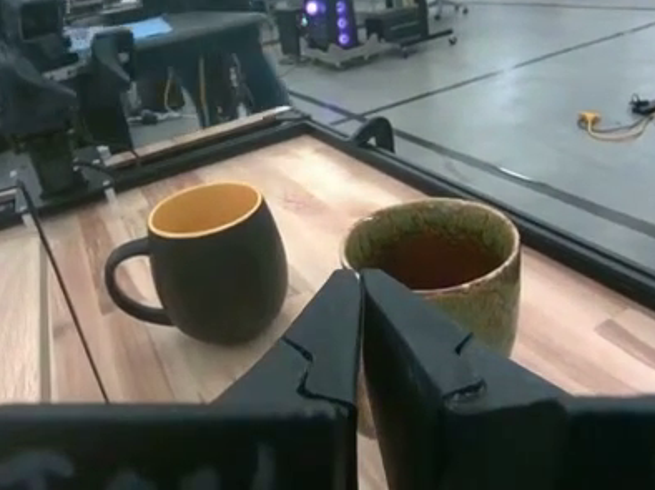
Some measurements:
### Whether the black mug at x=211, y=245 is to the gripper's right. Return a boolean.
false

### How far ahead of your fingertips is the black mug at x=211, y=245, counting only the way the gripper faces? Answer in centimeters. Digits only.
24.0

